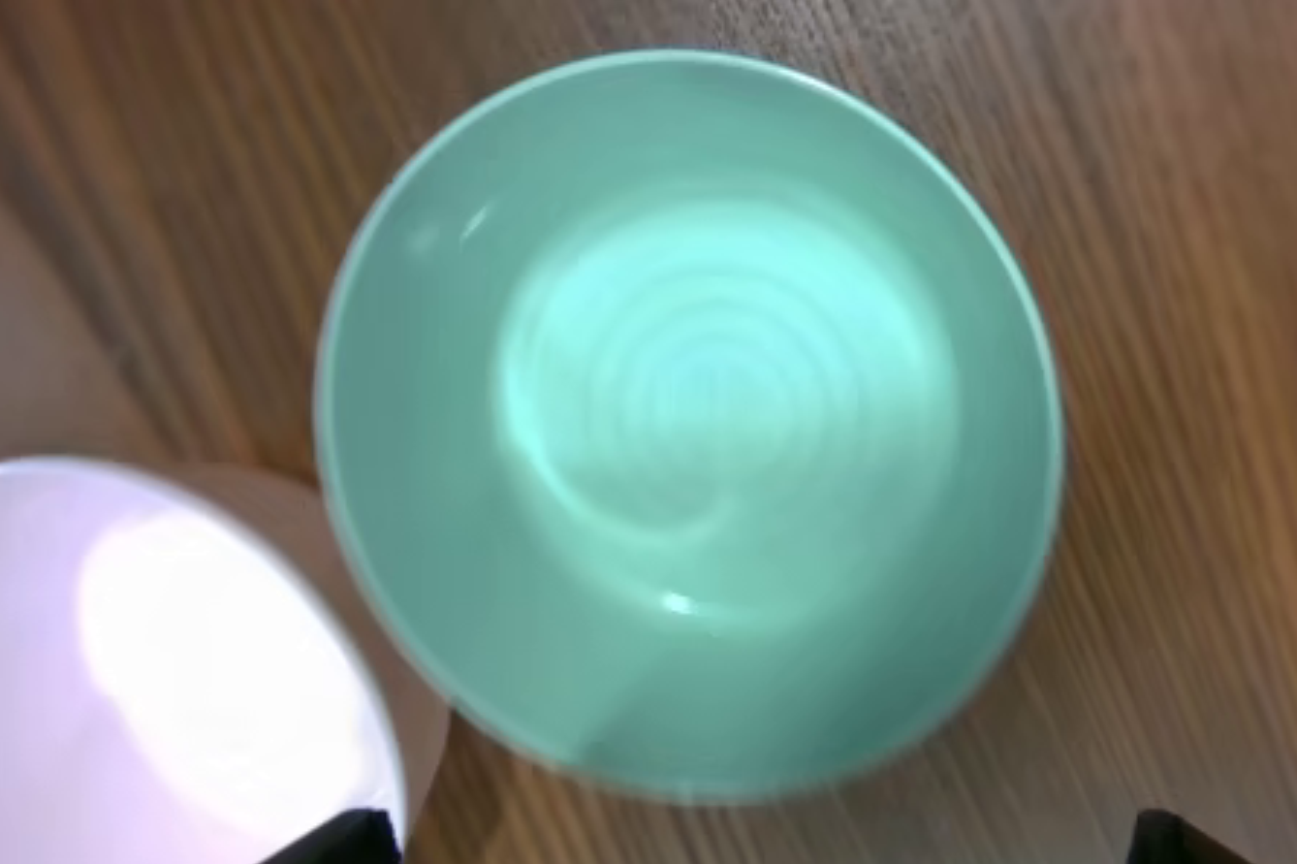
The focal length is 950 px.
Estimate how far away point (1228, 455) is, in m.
0.19
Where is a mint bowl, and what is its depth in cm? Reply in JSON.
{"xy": [687, 420], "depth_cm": 20.0}
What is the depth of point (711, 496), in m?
0.20
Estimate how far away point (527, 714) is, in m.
0.18
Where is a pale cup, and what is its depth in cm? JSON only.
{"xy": [111, 696], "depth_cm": 23.7}
